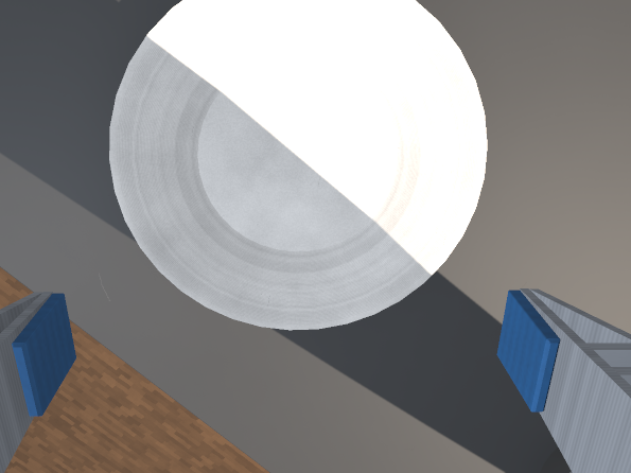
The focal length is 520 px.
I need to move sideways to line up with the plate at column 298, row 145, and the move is 0.6 centimeters to the right.
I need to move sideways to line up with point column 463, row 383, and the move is 10.0 centimeters to the right.
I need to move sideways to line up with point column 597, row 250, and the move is 15.9 centimeters to the right.
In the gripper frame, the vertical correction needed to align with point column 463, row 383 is 14.6 centimeters down.
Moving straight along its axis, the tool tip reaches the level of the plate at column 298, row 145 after 15.9 centimeters.
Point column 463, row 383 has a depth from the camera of 29.6 centimeters.
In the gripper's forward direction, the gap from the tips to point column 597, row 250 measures 16.0 centimeters.
